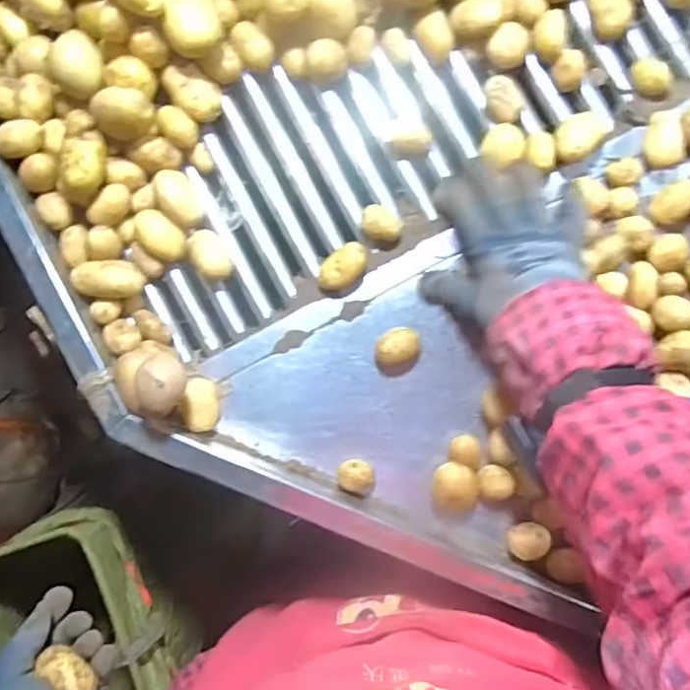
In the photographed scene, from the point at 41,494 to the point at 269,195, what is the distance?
100.4 centimetres

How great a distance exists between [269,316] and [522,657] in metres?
0.36

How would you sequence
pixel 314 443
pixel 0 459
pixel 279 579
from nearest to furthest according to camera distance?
pixel 314 443
pixel 0 459
pixel 279 579

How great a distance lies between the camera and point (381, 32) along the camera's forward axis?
1.887 ft

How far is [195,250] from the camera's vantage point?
1.856 ft

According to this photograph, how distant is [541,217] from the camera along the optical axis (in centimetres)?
51.9

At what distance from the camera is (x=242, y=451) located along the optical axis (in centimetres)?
56.5

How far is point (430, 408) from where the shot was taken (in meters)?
0.59

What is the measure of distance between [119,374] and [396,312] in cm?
26.3

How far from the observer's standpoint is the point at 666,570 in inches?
12.17

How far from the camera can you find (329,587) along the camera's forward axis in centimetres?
127.9

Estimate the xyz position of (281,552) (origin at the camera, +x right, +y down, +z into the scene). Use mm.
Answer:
(-139, 450, 1289)

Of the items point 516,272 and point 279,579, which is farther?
point 279,579

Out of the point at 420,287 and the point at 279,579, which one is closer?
the point at 420,287

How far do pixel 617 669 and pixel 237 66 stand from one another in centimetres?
55.8

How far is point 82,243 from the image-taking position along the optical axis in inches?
22.21

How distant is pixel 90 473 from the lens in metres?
1.36

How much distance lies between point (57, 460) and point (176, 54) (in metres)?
1.09

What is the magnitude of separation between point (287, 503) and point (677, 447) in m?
0.31

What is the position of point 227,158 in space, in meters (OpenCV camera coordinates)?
(-0.119, -0.188, 0.593)

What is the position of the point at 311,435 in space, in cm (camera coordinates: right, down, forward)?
(-3.3, 8.9, 58.5)

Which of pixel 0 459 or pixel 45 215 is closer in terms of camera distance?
pixel 45 215

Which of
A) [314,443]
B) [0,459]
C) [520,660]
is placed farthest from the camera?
[0,459]
